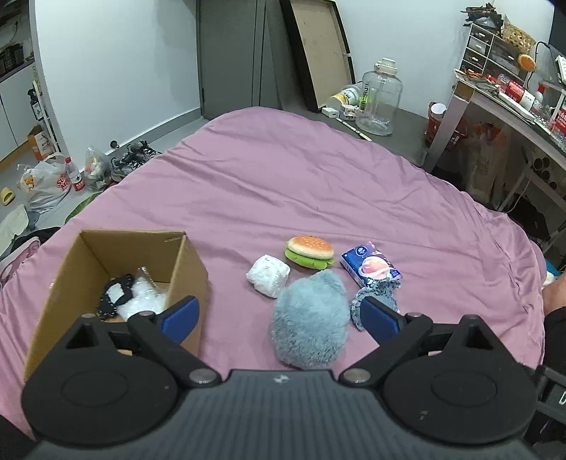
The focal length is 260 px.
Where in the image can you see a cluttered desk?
(512, 96)

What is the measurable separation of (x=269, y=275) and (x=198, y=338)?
10.8 cm

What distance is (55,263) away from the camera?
31.3 centimetres

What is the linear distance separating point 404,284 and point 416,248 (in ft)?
0.242

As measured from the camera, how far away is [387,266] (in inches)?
12.42

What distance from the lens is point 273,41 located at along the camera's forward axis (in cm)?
59.7

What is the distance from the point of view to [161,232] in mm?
252

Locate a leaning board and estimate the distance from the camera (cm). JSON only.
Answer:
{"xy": [318, 53], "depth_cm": 71.0}

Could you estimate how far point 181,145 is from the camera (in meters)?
0.521

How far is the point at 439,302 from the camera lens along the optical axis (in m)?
0.307

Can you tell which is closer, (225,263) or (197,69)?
(225,263)

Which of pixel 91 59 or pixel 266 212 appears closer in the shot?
pixel 266 212

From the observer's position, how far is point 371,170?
0.495m

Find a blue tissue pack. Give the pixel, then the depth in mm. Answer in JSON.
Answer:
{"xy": [370, 268], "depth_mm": 314}

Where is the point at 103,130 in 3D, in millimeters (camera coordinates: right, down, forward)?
(-921, -552, 1067)

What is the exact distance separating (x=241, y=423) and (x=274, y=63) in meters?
0.792

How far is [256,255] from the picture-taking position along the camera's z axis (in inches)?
13.65

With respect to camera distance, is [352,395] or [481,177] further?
[481,177]

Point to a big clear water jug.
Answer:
(379, 97)

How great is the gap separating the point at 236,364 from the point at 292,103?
72.5 centimetres

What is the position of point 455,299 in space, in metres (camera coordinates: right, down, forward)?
(0.252, 0.092, 0.310)

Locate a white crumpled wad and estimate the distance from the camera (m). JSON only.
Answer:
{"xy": [267, 275], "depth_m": 0.302}

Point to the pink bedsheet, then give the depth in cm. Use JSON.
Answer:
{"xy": [283, 184], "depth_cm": 44.7}
